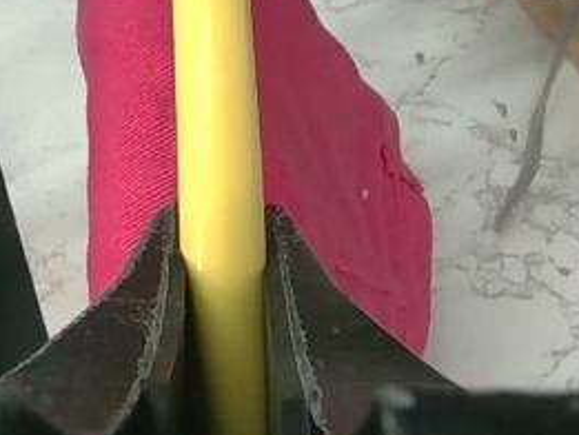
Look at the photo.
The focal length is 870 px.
nearer the camera? the spot at pixel <311, 249> or the spot at pixel <524, 218>
=> The spot at pixel <311, 249>
What is the distance between the camera and the spot at pixel <313, 347>?
=> ~0.090 m
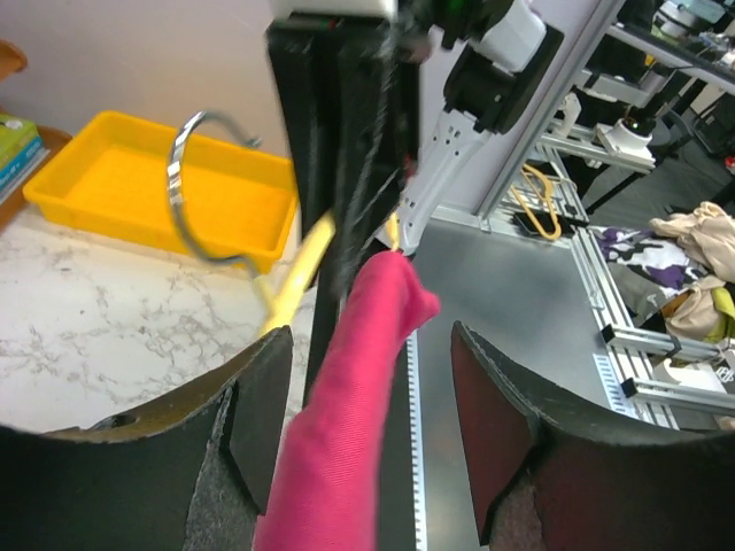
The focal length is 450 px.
nearer the camera? the spot at pixel <131, 240> or the spot at pixel <487, 280>
=> The spot at pixel <131, 240>
What is the distance between the camera and the spot at pixel <551, 356>?
=> ~0.781 m
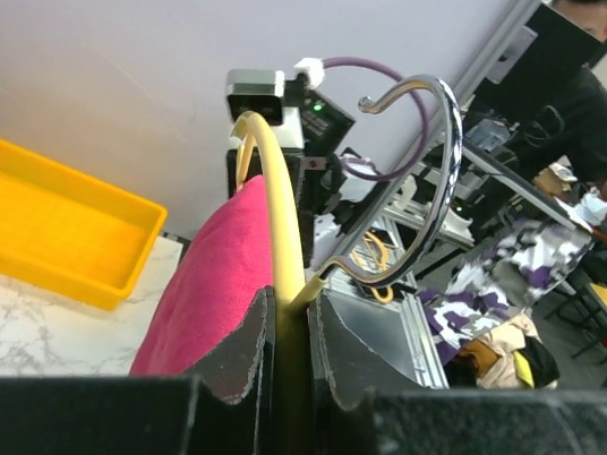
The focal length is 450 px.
nearer the camera? the spot at pixel <86, 24> or the spot at pixel <287, 273>
=> The spot at pixel <287, 273>
What is the distance between the camera and the spot at pixel <62, 264>?
=> ~0.728 m
